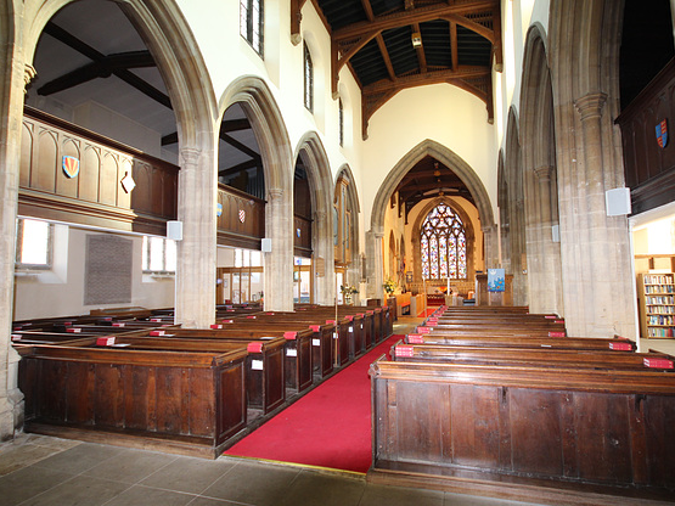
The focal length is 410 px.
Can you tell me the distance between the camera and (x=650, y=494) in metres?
2.33

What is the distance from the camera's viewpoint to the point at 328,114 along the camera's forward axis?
12459 millimetres

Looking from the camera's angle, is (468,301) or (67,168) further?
(468,301)

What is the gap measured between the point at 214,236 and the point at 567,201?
5.03 meters

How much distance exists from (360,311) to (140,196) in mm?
4730

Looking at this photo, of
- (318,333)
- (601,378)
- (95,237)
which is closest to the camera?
(601,378)

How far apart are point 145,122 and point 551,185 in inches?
394

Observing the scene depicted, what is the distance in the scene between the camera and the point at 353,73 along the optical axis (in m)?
14.9

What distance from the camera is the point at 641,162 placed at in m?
4.40

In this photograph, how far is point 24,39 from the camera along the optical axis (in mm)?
3990

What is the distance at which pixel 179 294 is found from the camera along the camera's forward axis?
6.38m

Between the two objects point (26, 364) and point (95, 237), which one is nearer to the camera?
point (26, 364)

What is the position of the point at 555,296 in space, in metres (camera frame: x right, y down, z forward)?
(4.03, 0.80, 7.54)

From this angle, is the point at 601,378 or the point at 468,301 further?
the point at 468,301

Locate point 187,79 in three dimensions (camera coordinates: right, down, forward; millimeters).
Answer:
(-2341, -2716, 6489)

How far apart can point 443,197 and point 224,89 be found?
19903 mm

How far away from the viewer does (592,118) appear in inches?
192

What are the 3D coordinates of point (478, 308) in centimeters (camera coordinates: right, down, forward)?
(303, 119, 877)

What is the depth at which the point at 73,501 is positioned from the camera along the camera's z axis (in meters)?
2.58

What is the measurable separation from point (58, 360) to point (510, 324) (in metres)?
5.25

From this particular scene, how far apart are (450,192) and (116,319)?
828 inches

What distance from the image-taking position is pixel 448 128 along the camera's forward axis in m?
15.0

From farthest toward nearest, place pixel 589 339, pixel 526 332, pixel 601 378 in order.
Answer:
pixel 526 332 > pixel 589 339 > pixel 601 378
